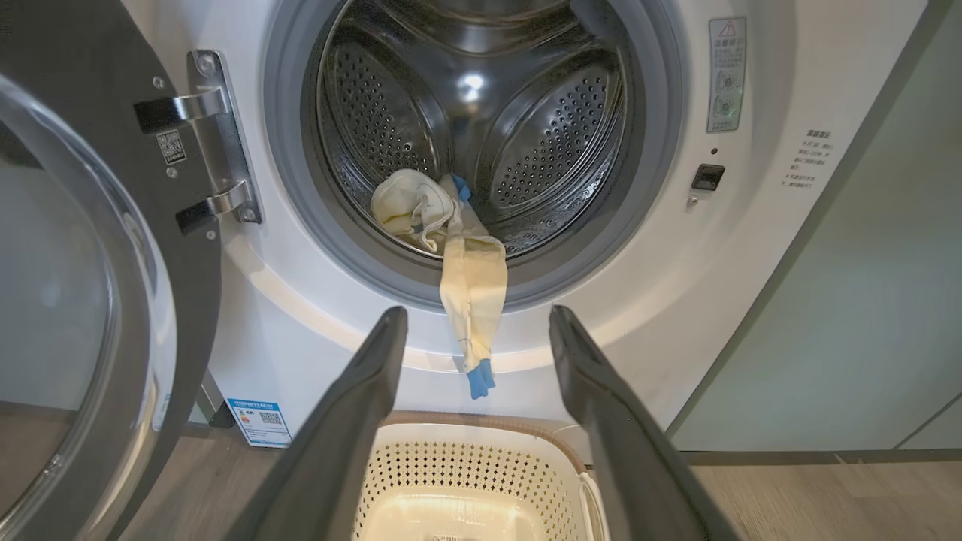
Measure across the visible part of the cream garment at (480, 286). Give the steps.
True span ≈ 6.9 cm
Edges: (440, 286), (506, 286)
Apparent span = 506 - 440 = 66 px
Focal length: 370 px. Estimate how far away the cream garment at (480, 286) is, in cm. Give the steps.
Depth = focal length * true span / apparent span = 370 * 6.9 / 66 = 38.7 cm
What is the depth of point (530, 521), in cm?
51.5
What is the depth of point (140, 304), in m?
0.20
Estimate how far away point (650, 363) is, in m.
0.42
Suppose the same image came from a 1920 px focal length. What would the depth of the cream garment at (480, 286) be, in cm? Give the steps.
Depth = focal length * true span / apparent span = 1920 * 6.9 / 66 = 200.7 cm
